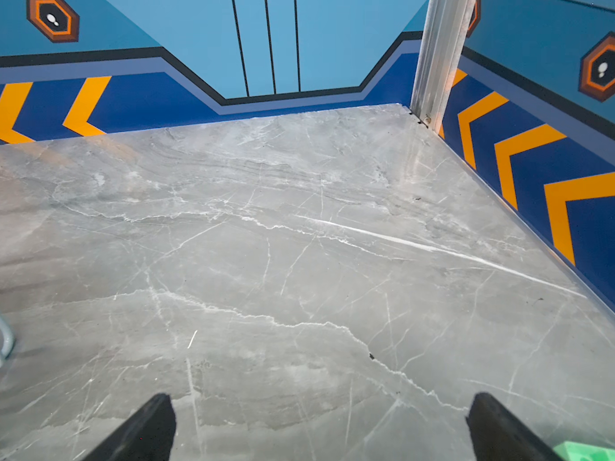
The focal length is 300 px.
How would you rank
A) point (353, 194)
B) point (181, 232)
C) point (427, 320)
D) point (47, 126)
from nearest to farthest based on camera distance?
point (427, 320)
point (181, 232)
point (353, 194)
point (47, 126)

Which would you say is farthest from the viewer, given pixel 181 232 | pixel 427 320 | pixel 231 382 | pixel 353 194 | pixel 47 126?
pixel 47 126

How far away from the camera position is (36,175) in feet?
1.091

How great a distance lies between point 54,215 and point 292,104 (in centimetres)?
30.5

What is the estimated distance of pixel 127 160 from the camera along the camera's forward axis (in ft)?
1.144

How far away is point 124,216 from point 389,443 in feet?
0.889

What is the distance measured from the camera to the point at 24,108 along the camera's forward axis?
0.387 m

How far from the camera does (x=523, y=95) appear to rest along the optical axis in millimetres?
311

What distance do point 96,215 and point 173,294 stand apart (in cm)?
12.5

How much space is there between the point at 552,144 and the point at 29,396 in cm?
44.9

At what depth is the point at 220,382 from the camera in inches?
7.02

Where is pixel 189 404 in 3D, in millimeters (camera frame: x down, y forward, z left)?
(91, 171, 65)

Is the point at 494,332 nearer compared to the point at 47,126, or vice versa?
the point at 494,332

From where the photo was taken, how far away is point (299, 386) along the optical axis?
6.85 inches

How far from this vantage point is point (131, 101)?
40.3cm

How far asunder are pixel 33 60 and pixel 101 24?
0.284ft

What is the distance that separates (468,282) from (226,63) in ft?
1.219

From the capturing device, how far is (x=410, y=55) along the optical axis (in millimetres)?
434

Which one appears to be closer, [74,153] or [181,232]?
[181,232]

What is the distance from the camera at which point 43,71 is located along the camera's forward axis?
1.205ft

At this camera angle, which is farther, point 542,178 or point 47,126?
point 47,126

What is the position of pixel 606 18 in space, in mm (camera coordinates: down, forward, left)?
(-159, 229, -240)

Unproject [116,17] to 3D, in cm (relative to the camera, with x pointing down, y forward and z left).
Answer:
(-21.9, 34.9, 20.9)
